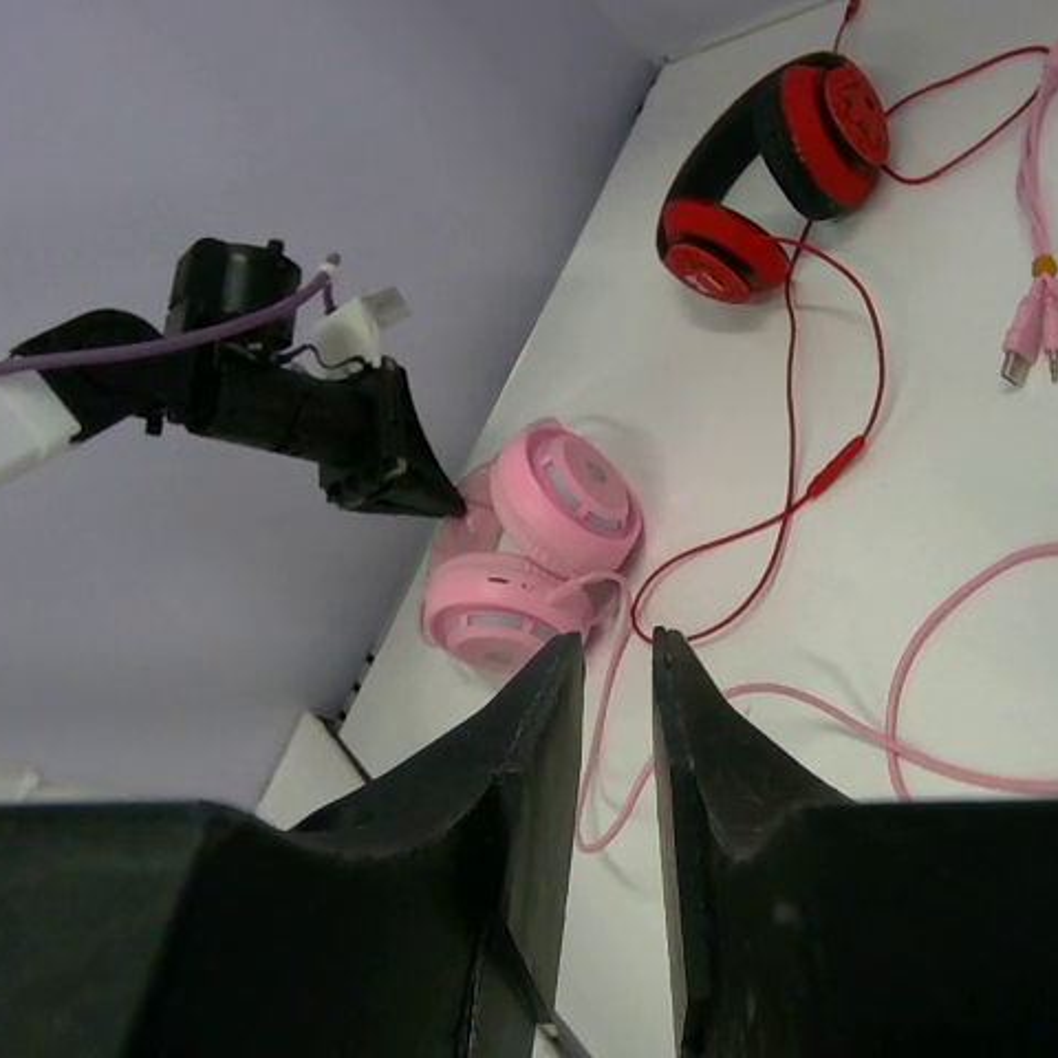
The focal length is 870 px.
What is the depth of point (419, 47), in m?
0.754
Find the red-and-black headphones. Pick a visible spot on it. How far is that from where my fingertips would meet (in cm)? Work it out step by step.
Where the fingertips would meet: pixel (617, 648), depth ~ 14.9 cm
Red-and-black headphones: pixel (812, 115), depth ~ 48.2 cm
Ahead = object depth - fingertip depth = 48.2 - 14.9 = 33.3 cm
Right of the fingertips ~ 9.7 cm
Down from the fingertips ~ -25.3 cm
Distance = sqrt(ahead**2 + right**2 + down**2) = sqrt(33.3**2 + 9.7**2 + (-25.3)**2) = 42.9 cm
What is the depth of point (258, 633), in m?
0.788
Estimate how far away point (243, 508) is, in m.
0.758
